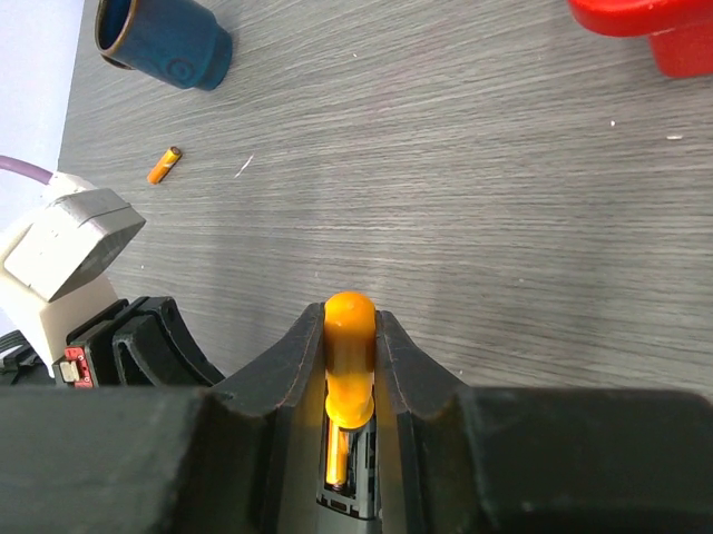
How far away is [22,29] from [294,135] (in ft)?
1.847

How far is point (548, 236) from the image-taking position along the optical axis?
7.03 inches

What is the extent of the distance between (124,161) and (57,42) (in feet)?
1.076

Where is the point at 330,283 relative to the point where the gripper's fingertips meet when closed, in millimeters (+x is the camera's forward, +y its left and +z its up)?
(102, 13, 8)

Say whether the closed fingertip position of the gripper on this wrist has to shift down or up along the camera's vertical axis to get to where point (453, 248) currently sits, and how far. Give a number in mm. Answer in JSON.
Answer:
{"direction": "up", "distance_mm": 26}

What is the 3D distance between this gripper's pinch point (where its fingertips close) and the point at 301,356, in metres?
0.051

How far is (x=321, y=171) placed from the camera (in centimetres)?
26.6

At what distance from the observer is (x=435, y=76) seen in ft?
0.729

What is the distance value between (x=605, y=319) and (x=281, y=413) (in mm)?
145

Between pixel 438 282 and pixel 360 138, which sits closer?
pixel 438 282

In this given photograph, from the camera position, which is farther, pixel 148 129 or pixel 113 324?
pixel 148 129

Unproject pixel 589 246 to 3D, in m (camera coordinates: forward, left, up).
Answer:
(0.169, -0.090, 0.008)

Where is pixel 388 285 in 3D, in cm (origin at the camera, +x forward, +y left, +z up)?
(22.6, -1.6, -1.0)

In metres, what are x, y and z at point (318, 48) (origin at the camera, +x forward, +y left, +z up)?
(0.281, 0.026, 0.141)

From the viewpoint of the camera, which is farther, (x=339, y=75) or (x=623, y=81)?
(x=339, y=75)

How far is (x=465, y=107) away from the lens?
20.9 centimetres

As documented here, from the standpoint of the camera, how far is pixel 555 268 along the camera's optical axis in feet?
0.576

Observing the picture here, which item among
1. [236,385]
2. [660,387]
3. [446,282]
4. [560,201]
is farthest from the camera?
[446,282]

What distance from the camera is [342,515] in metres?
0.210

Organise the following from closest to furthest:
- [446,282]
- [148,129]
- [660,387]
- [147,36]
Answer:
1. [660,387]
2. [446,282]
3. [147,36]
4. [148,129]

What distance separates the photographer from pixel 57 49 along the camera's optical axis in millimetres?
617

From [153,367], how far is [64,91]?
60.0 cm

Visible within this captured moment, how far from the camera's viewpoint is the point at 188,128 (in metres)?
0.372

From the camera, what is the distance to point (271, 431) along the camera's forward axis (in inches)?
1.87

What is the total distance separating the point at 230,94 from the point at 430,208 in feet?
0.695

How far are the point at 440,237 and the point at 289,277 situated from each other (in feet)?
0.349

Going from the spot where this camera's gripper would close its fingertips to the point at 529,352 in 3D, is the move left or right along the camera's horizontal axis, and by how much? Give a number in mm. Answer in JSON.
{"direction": "right", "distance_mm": 73}
